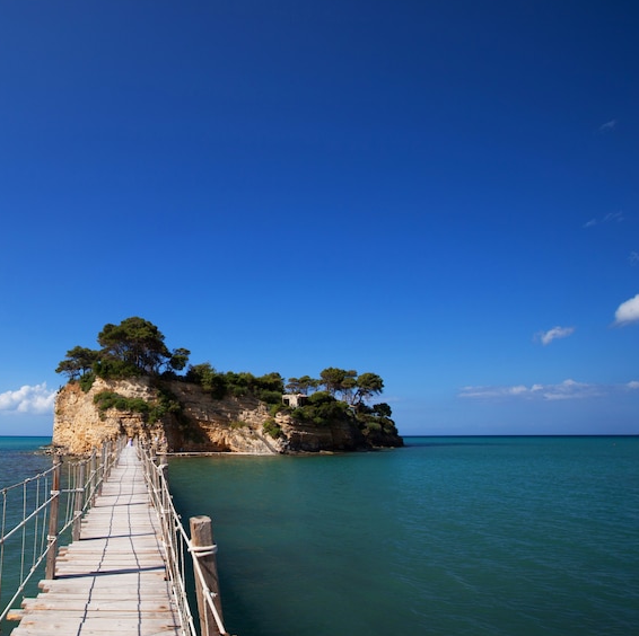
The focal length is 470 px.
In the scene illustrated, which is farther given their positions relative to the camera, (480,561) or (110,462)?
(110,462)

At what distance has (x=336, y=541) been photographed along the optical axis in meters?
12.7

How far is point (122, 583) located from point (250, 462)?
3283cm

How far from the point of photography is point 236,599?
858 cm

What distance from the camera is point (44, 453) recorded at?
45.1m

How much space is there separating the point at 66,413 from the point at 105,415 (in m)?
7.29

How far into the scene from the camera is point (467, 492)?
76.8ft

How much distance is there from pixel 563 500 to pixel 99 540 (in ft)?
67.6

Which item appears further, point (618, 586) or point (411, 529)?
point (411, 529)

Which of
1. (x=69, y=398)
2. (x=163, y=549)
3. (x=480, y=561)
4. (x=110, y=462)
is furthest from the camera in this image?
(x=69, y=398)

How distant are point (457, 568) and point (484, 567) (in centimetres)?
70

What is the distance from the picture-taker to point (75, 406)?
144 feet

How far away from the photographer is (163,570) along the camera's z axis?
6516 mm

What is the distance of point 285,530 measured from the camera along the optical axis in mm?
13937

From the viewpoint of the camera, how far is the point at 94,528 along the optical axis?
8968 millimetres

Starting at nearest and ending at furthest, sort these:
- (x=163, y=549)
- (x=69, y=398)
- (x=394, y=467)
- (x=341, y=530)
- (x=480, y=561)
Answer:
(x=163, y=549), (x=480, y=561), (x=341, y=530), (x=394, y=467), (x=69, y=398)

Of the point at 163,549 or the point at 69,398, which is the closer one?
the point at 163,549

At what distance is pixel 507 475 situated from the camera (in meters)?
32.6

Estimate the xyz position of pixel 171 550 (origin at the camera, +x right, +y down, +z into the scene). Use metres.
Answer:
(-1.95, 3.08, 6.02)

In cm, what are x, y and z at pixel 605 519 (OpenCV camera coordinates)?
(1040, 740, 1708)

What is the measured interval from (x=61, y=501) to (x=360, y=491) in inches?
514

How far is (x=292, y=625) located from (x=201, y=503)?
12.0m

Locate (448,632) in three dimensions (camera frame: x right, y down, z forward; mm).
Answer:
(2081, 5102, 7459)
